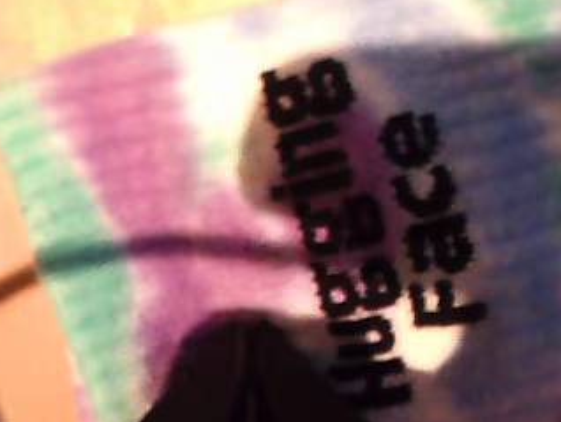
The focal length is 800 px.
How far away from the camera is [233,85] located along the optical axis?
0.120 metres

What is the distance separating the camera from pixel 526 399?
126 mm

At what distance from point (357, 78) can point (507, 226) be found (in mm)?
31

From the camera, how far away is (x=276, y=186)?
0.122 m

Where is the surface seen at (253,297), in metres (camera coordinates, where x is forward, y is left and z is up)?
(0.124, 0.004, -0.013)

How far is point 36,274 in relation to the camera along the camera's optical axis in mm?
136

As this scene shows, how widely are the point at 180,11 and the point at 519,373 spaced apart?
3.07 inches

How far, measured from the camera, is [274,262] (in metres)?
0.123

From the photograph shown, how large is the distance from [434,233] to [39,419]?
7.5 centimetres

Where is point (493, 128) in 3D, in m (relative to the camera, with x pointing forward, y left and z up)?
(0.120, -0.031, 0.012)

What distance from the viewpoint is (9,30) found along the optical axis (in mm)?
133

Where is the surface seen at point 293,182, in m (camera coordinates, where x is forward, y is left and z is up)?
(0.121, -0.002, 0.004)

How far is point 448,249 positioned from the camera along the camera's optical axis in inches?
4.79

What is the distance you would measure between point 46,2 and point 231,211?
4.9 centimetres

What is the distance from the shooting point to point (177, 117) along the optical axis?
0.121 meters

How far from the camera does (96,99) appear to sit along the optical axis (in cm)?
12.1

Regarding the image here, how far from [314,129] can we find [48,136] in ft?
0.136
